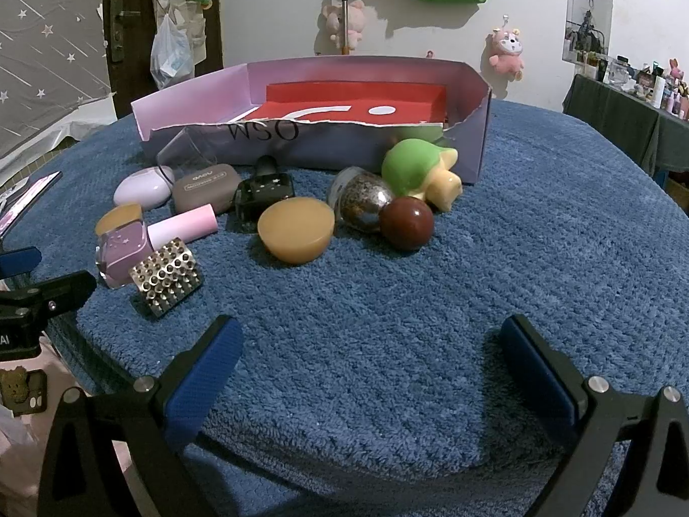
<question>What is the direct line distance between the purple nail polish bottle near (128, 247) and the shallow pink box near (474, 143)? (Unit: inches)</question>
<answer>8.5 inches</answer>
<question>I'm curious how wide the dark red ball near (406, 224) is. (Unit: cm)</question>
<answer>2.7 centimeters</answer>
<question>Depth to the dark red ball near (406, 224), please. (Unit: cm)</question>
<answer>14.4 centimeters</answer>
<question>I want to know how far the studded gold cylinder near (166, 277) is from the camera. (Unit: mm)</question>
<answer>112 millimeters</answer>
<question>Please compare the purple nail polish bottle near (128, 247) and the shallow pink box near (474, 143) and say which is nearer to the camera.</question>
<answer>The purple nail polish bottle</answer>
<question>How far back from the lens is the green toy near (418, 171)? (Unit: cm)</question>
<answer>16.6 centimeters</answer>
